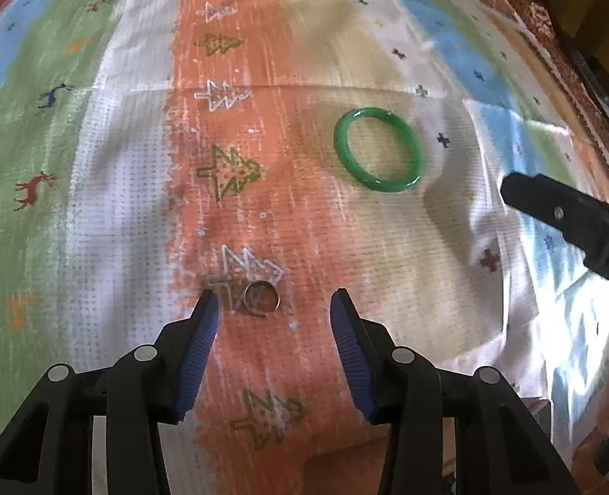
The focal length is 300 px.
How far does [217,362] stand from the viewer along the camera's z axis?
0.493ft

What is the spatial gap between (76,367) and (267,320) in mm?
113

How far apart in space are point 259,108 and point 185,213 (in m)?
0.098

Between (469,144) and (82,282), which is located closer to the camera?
(82,282)

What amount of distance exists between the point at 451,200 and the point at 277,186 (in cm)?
14.4

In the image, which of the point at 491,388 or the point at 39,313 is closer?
the point at 491,388

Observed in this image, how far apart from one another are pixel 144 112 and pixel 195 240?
0.105 metres

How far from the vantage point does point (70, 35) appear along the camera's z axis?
17.7 centimetres

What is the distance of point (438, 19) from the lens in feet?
1.151

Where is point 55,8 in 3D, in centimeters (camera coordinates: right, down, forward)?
(-29.2, -28.3, 17.9)

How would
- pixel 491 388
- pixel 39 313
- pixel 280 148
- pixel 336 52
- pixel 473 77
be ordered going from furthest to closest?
pixel 473 77, pixel 336 52, pixel 280 148, pixel 39 313, pixel 491 388

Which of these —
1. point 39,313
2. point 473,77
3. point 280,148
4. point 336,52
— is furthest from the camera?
point 473,77

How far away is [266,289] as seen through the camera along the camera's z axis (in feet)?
0.560

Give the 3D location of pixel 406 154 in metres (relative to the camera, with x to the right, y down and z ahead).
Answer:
(0.084, -0.074, 0.230)

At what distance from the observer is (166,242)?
16.0 cm

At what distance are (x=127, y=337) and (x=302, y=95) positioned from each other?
210 mm

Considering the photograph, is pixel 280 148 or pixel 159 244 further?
pixel 280 148

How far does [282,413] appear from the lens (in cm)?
15.2

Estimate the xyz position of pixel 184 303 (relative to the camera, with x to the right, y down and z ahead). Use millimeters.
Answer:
(-64, 31, 154)

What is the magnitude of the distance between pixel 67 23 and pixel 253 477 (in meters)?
0.430

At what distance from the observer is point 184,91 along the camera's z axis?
19.3 centimetres

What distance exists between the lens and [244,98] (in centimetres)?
20.5

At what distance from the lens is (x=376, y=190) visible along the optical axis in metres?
0.211
